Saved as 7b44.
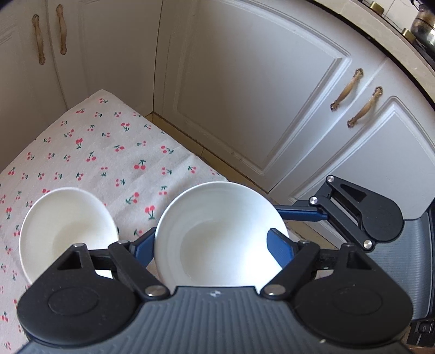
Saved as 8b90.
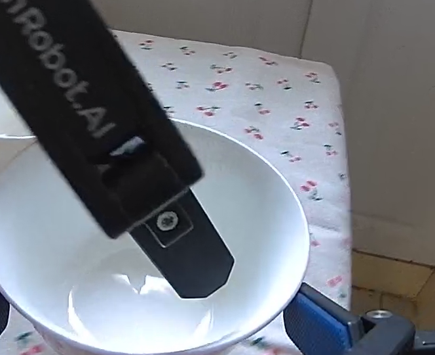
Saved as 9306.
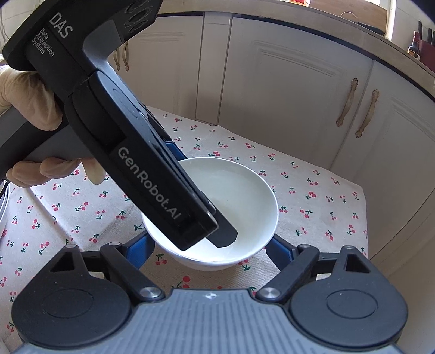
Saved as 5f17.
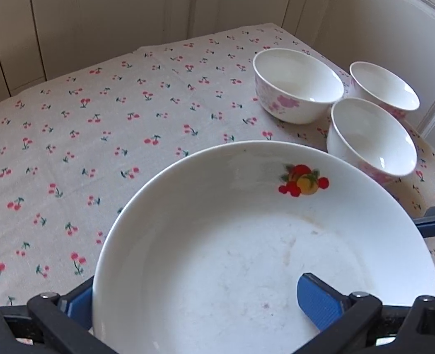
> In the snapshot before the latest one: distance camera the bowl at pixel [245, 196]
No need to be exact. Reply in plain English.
That's 172 mm.
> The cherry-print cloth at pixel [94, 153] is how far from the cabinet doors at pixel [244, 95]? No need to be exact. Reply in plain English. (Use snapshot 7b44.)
Roughly 470 mm.
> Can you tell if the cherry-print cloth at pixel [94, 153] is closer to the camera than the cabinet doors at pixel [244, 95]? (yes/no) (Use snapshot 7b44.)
yes
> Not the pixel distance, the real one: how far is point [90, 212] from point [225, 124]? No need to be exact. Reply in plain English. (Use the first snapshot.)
Close to 596 mm.
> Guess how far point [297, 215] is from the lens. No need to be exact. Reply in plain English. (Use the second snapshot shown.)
About 154 mm.
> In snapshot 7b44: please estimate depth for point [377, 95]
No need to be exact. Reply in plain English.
Around 311 mm.
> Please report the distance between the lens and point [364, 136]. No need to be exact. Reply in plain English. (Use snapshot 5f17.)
It's about 334 mm away.
